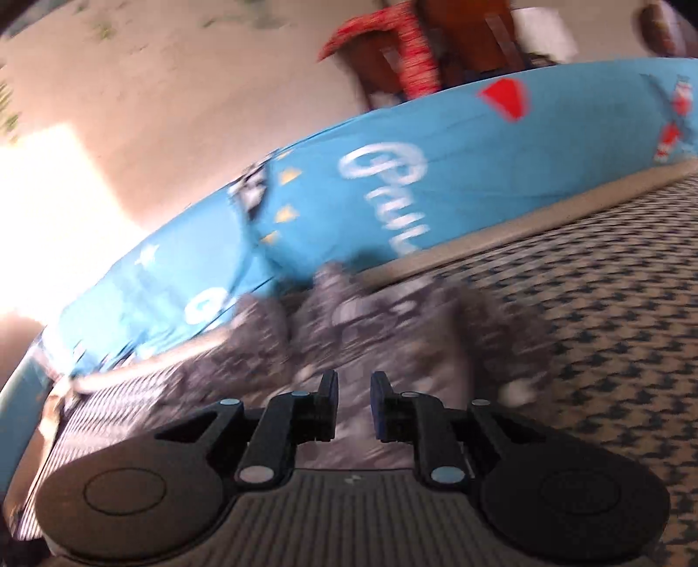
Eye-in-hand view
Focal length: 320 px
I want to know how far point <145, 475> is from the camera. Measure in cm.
4.8 centimetres.
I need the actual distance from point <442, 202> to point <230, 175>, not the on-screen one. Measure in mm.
911 millimetres.
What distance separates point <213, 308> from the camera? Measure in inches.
16.5 inches.
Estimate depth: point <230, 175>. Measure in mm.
1011 millimetres.
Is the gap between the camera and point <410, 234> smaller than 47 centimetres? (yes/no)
Yes.
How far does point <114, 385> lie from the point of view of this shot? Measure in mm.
466 millimetres.
